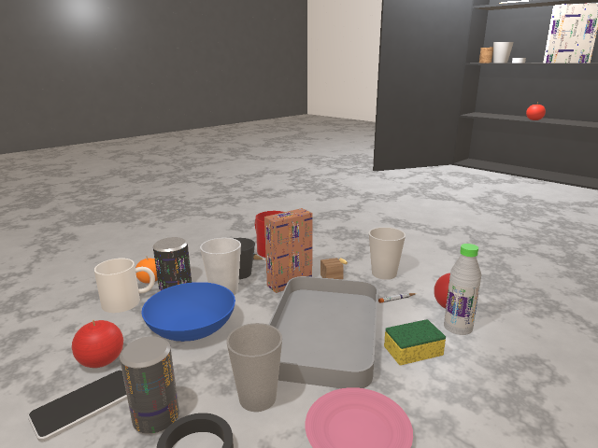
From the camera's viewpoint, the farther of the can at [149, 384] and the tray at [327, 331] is the tray.
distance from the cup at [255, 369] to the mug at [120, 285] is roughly forty-two centimetres
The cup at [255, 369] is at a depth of sixty-one centimetres.
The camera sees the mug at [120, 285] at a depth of eighty-nine centimetres.
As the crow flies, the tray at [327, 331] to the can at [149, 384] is thirty-six centimetres.
